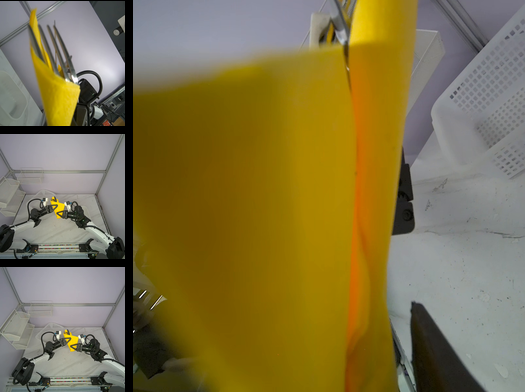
<question>I want to know how far the surface at (469,211) is from the camera.</question>
<answer>39.9 cm</answer>
<question>How far into the scene is the surface at (512,201), counting from the camera?</question>
<answer>32.6 cm</answer>
<question>Tell me: the surface at (453,302) or the surface at (458,228), which is nearer the camera?</question>
<answer>the surface at (453,302)</answer>
<question>Checking: how far is the surface at (453,274) from my camera right now?</question>
<answer>37.4 cm</answer>
<question>Estimate the distance between the camera and the surface at (496,128).</question>
<answer>41.7 cm</answer>
<question>camera to the surface at (250,17) distance pls</question>
<answer>55.8 cm</answer>
<question>I'd like to know the distance between the surface at (458,228) and the surface at (496,128).</question>
<answer>22.0 cm</answer>
<question>The surface at (469,211) and the surface at (453,302): distance?</question>
<answer>16.3 cm</answer>
